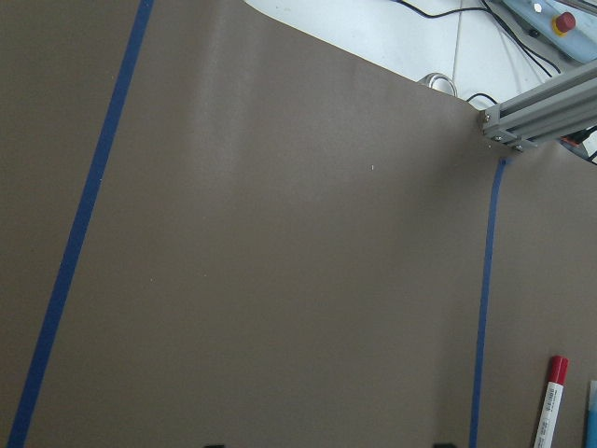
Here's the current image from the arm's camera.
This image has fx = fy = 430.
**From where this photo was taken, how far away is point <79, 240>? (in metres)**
0.320 m

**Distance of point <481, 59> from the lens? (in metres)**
0.661 m

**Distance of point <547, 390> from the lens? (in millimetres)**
483 mm

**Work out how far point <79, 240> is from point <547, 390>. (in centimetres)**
50.1 cm

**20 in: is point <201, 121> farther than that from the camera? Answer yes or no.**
No

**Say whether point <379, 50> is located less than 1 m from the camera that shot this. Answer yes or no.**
Yes

